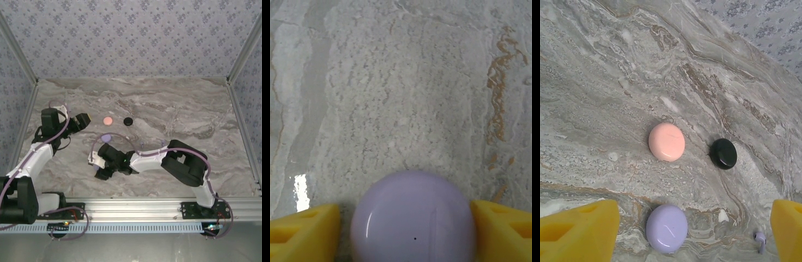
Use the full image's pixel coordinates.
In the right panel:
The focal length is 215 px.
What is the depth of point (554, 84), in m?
0.216
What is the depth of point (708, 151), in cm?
33.2
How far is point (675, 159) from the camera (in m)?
0.262
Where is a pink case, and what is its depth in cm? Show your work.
Pixel: (667, 142)
Edges: (666, 123), (666, 161)
Apparent size = 161 − 123 = 38 px
True size ≈ 4.8 cm
Depth = focal length × true size / apparent size = 215 × 4.8 / 38 = 27.2 cm
